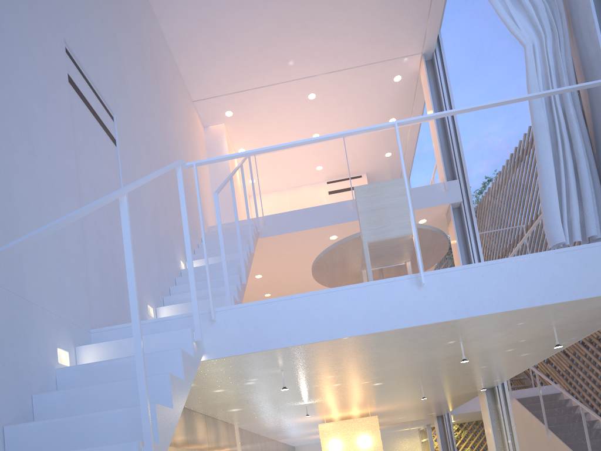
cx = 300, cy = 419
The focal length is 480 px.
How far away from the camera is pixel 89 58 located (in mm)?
1902

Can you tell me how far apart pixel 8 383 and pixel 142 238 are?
127 cm

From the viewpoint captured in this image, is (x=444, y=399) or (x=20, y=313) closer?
(x=20, y=313)

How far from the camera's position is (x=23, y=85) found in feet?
4.62

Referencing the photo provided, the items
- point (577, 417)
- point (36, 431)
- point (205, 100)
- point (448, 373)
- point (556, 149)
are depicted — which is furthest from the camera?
point (577, 417)

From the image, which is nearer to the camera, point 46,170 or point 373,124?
point 46,170

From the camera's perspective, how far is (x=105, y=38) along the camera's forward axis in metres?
2.10

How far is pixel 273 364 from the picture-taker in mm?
1737

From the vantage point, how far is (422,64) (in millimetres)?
3583

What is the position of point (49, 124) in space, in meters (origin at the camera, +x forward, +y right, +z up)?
(1.52, -0.79, 0.93)

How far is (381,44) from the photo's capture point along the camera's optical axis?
134 inches

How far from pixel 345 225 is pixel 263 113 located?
130 centimetres

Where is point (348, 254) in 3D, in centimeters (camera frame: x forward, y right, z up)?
(204, 20, 70)

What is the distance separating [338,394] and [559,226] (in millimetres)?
1363

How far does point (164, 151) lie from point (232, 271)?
2.85 feet

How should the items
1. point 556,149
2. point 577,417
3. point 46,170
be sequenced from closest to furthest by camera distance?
1. point 46,170
2. point 556,149
3. point 577,417

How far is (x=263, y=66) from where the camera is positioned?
346cm

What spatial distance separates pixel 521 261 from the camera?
1.47 m

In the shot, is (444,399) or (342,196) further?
(342,196)

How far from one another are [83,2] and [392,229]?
5.16ft

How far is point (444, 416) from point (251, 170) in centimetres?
303

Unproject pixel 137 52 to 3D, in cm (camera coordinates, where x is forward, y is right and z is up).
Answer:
(252, -85, 191)

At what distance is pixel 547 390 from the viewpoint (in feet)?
17.0
